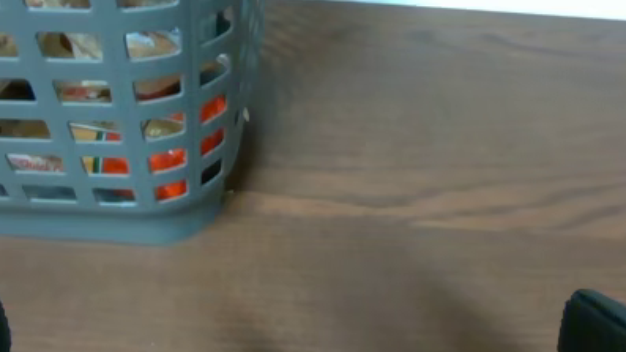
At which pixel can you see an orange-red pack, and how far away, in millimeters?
[166, 155], 253 millimeters

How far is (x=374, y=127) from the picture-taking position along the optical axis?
0.410m

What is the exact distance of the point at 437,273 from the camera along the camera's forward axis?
30.3 centimetres

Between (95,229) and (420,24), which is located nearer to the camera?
(95,229)

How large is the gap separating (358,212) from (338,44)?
9.17 inches

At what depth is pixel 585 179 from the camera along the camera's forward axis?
372 millimetres

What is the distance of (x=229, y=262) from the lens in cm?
30.3

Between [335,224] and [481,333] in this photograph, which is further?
[335,224]

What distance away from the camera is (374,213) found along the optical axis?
0.337 m

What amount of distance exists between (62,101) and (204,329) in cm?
13.3

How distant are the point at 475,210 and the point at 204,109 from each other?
19.5 centimetres

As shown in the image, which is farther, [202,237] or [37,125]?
[202,237]

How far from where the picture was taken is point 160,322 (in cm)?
27.2

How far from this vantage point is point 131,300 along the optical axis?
0.923ft

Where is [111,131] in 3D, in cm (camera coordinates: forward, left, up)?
(23.6, 9.4, 2.1)

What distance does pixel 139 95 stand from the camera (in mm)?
225

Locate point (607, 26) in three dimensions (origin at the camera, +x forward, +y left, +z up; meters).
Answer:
(0.573, -0.339, 0.172)

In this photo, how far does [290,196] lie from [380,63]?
0.202 m
